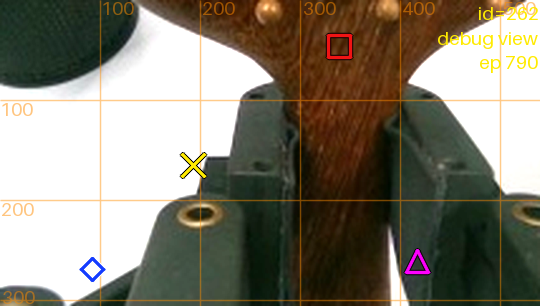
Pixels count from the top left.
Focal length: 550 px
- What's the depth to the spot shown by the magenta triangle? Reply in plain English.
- It's 3.1 in away.
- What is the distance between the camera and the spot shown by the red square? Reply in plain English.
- The spot shown by the red square sits about 3.2 in away.
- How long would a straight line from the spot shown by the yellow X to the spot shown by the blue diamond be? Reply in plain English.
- I get 2.1 in.
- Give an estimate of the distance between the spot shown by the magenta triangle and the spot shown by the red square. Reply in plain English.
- Close to 1.3 in.
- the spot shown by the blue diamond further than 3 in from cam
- yes
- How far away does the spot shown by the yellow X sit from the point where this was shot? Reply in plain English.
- About 8.6 in.
